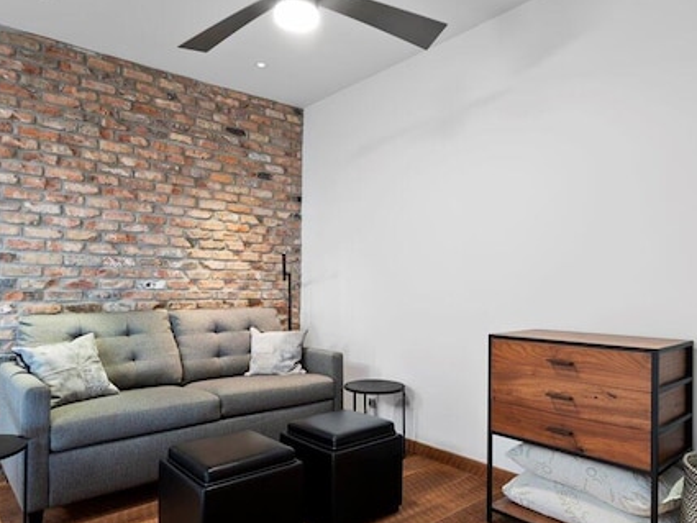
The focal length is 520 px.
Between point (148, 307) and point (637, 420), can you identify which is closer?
point (637, 420)

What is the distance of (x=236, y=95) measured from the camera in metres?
4.18

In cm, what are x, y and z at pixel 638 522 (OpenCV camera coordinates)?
(117, 105, 202)

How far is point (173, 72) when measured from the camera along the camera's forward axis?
3.82 metres

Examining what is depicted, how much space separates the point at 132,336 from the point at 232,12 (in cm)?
203

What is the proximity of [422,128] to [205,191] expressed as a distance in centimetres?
168

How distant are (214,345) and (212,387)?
49cm

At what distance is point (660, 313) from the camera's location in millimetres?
2335

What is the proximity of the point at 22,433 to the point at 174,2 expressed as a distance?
7.59 feet

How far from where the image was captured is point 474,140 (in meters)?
3.16

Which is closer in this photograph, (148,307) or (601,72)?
(601,72)

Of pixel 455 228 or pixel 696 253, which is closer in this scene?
pixel 696 253

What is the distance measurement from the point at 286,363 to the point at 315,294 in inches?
35.7

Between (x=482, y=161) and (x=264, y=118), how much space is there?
2.02 m

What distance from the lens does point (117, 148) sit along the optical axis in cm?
356

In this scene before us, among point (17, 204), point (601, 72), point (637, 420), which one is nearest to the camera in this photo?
point (637, 420)

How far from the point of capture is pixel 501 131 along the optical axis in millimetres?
3022

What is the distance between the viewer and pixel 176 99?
152 inches

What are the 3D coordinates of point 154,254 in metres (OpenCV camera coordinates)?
(-1.37, -0.04, 3.69)

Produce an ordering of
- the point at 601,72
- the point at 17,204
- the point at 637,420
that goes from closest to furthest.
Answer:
the point at 637,420, the point at 601,72, the point at 17,204

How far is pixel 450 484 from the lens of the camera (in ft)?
9.54

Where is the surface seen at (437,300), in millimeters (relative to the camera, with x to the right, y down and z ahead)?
(572, 258, 3336)

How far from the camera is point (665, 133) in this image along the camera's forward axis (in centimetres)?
237
